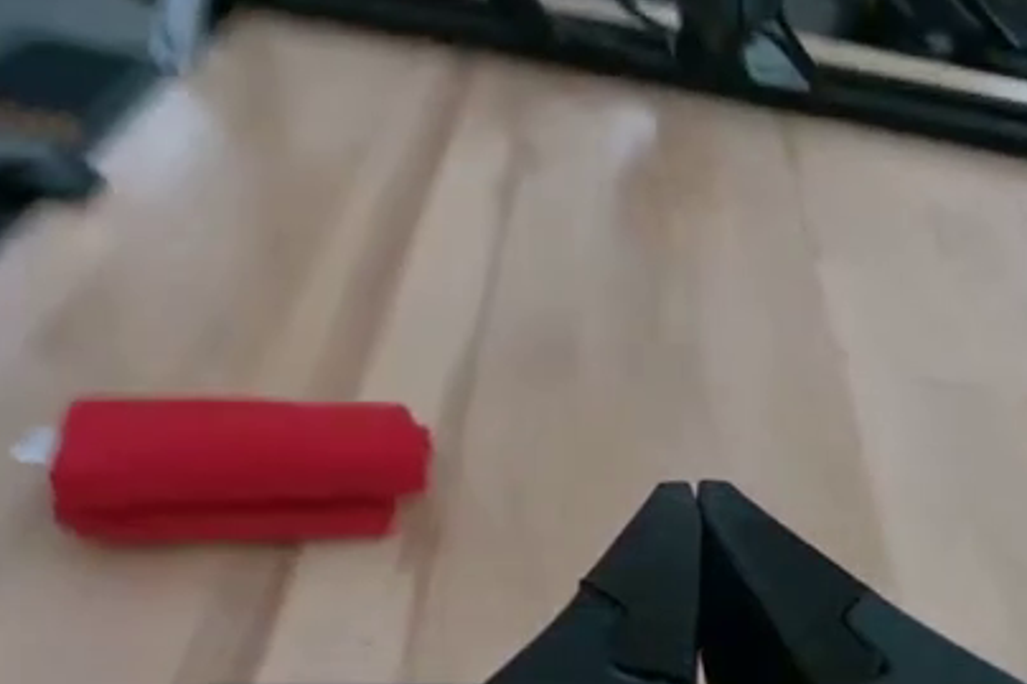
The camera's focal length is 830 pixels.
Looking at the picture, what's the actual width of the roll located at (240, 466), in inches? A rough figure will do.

Roughly 2 inches

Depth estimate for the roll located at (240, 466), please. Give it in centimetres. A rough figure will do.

Roughly 28 centimetres

